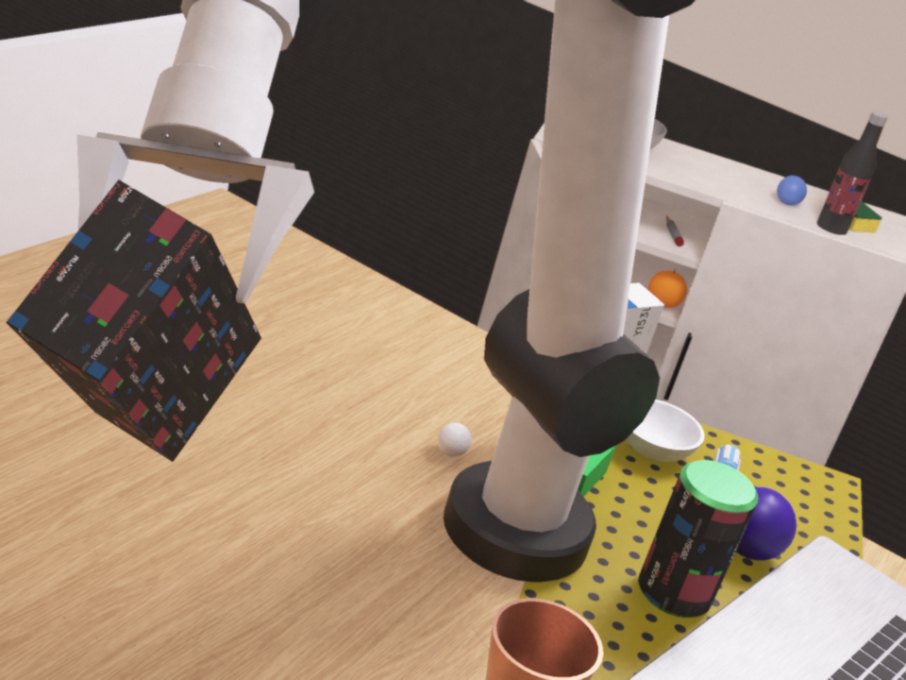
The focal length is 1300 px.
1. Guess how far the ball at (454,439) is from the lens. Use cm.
120 centimeters or so.
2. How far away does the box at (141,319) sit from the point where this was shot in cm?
I'd estimate 71 centimeters.
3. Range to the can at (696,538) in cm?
Its depth is about 105 centimeters.
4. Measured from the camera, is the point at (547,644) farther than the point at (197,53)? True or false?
true
